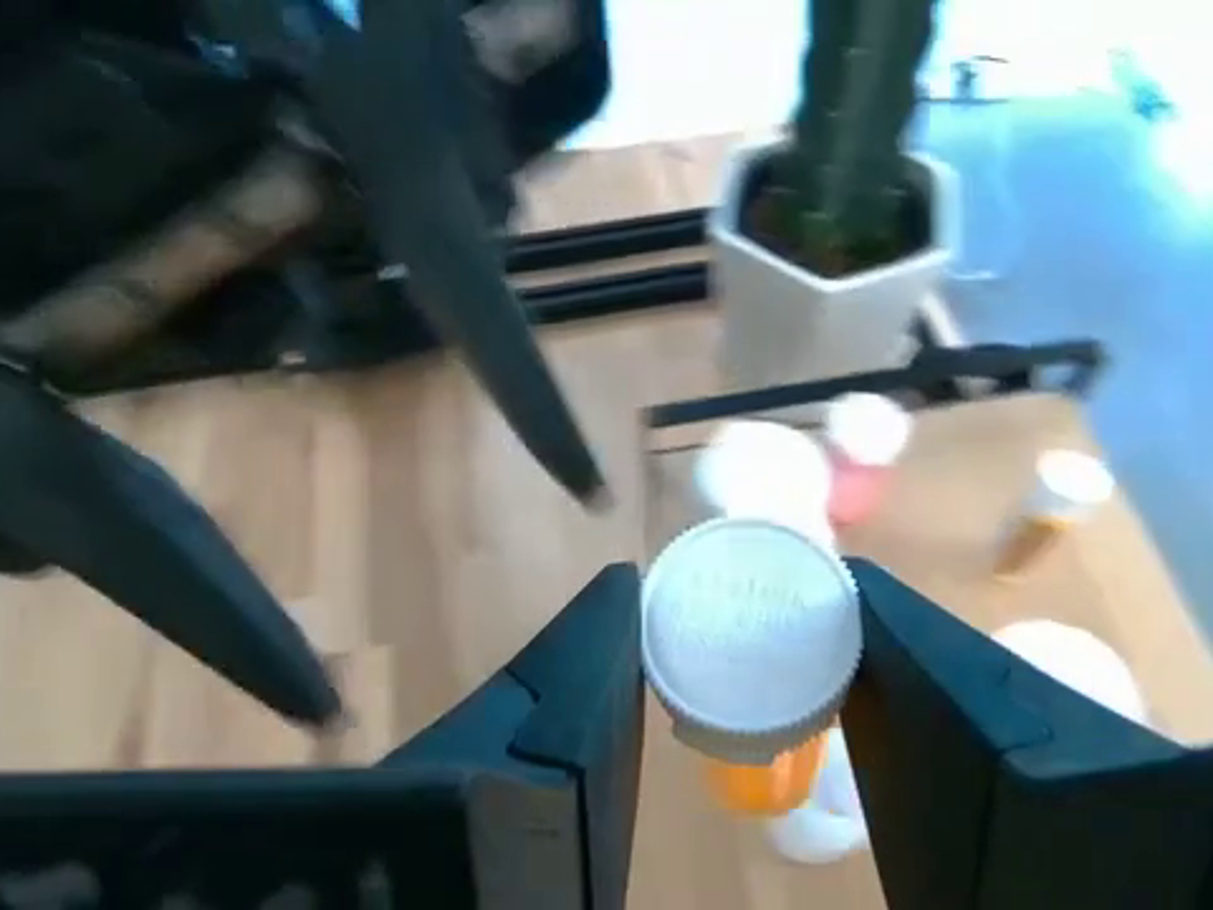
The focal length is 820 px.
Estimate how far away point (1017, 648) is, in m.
0.25
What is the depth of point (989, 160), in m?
1.95
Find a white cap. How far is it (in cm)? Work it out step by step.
Pixel: (751, 597)
Edge pixels: (751, 519), (751, 762)
Apparent size = 762 - 519 = 243 px
True size ≈ 2.8 cm
Distance = focal length * true size / apparent size = 820 * 2.8 / 243 = 9.4 cm
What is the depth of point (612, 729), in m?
0.07
